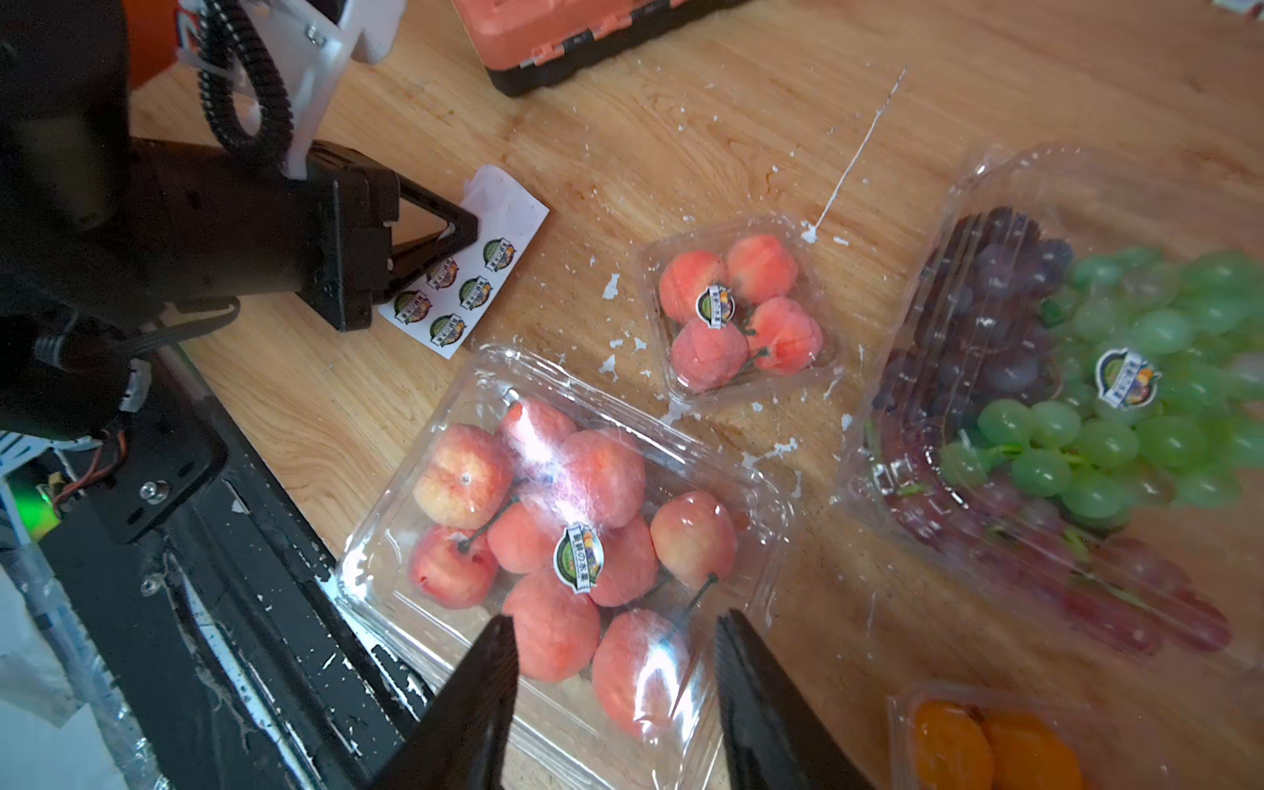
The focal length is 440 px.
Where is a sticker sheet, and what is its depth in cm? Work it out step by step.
Pixel: (509, 205)
Edge pixels: (412, 336), (520, 184)
Size in the image = √((520 - 412)² + (336 - 184)²) = 186 px
True size ≈ 13.5 cm
Depth = focal length × true size / size in the image = 440 × 13.5 / 186 = 31.9 cm
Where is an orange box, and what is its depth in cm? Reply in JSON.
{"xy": [993, 745], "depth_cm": 18.6}
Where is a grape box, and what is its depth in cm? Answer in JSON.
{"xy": [1060, 382], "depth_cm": 19.8}
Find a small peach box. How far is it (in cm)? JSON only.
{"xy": [738, 307], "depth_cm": 25.0}
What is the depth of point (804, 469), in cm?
25.6
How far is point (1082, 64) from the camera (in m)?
0.338
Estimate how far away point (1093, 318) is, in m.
0.199
